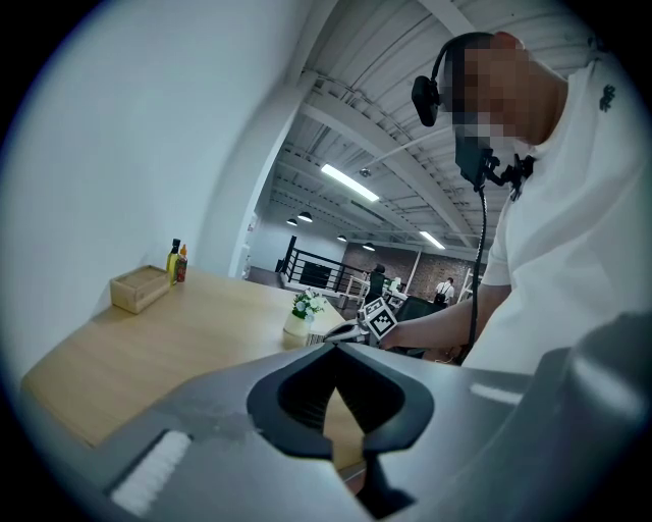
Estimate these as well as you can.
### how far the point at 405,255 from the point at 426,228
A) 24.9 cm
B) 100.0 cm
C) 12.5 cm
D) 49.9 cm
B) 100.0 cm

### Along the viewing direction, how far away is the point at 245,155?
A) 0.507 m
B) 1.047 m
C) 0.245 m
B) 1.047 m

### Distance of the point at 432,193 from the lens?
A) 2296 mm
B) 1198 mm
A) 2296 mm

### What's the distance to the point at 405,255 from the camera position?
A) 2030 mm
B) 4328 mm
B) 4328 mm

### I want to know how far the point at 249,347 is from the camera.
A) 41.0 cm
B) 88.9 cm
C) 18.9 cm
A) 41.0 cm

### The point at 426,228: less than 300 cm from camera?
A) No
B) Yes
A) No

